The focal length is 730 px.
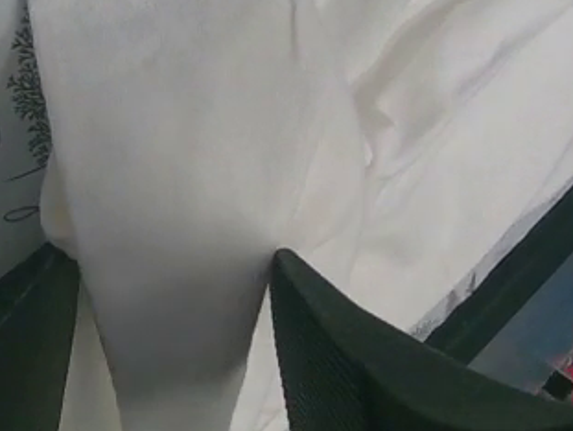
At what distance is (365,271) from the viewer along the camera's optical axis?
9.26 inches

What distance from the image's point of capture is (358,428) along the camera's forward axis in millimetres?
79

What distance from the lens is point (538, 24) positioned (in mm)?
222

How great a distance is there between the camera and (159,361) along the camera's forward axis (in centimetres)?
14.4

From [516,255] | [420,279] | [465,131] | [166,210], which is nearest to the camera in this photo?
[166,210]

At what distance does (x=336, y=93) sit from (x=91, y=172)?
0.055m

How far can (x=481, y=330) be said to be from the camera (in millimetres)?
528

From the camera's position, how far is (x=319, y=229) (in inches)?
6.44

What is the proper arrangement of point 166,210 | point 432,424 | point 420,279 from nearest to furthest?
1. point 432,424
2. point 166,210
3. point 420,279

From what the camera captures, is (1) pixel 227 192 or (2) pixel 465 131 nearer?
(1) pixel 227 192

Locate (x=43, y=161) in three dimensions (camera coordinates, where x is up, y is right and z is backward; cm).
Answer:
(1.2, -5.2, -15.0)

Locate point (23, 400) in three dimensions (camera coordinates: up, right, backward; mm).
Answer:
(-26, -37, -99)

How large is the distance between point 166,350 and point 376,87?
0.093m

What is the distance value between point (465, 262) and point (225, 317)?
0.472 feet

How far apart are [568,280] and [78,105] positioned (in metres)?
0.593

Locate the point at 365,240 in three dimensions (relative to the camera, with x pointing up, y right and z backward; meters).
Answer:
(-0.007, 0.023, -0.222)

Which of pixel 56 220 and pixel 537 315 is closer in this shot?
pixel 56 220

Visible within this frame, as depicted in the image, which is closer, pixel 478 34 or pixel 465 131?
pixel 478 34

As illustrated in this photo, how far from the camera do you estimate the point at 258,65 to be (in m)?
0.142

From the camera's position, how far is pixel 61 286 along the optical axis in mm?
129

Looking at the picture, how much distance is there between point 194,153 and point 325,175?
3.4cm

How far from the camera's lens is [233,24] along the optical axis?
13.9 cm

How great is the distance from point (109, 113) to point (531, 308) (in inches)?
20.98
